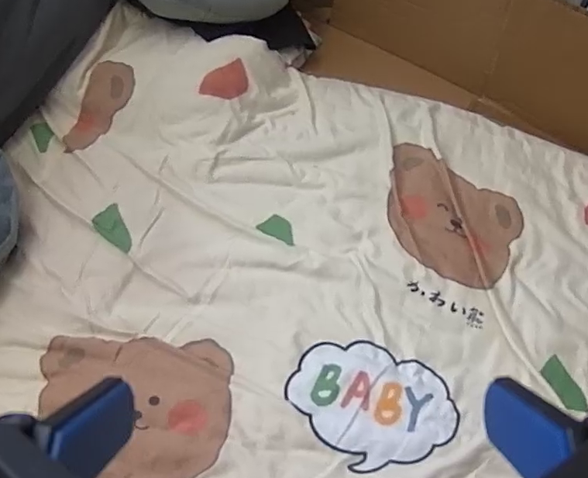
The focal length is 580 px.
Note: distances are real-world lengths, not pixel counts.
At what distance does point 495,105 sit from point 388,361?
46.8 centimetres

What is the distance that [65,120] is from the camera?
2.457ft

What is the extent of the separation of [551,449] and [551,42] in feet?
2.457

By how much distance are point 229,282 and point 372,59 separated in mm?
459

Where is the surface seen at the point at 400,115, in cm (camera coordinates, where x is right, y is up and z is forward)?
(14.9, 17.4, 78.9)

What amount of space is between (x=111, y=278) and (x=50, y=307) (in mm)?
79

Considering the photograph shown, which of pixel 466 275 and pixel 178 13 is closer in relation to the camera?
pixel 466 275

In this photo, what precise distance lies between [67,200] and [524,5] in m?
0.659

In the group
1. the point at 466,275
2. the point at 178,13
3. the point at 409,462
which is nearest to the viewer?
the point at 409,462

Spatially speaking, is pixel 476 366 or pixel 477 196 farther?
pixel 477 196

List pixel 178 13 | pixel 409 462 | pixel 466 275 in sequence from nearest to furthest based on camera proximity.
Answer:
1. pixel 409 462
2. pixel 466 275
3. pixel 178 13

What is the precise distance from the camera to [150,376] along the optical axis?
1.903 ft

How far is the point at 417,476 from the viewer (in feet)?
1.722

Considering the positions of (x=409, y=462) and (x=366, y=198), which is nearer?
(x=409, y=462)

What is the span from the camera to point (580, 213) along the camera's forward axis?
71.0 cm

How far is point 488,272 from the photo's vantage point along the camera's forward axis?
0.658 metres

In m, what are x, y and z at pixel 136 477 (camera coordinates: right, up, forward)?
(-0.157, -0.234, 0.521)

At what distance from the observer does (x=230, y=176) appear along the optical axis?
719 millimetres

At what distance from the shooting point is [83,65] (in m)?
0.752

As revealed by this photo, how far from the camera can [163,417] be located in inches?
21.92

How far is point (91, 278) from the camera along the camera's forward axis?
24.95 inches

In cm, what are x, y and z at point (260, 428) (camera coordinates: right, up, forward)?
(-3.4, -18.8, 55.2)

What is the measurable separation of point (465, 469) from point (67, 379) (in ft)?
1.395
